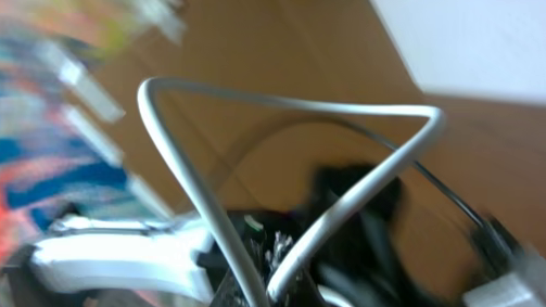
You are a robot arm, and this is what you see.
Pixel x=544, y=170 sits 64 centimeters from the camera.
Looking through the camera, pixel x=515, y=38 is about 71 centimeters away.
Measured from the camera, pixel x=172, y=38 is 82 centimeters away.
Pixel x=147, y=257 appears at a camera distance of 30 centimeters.
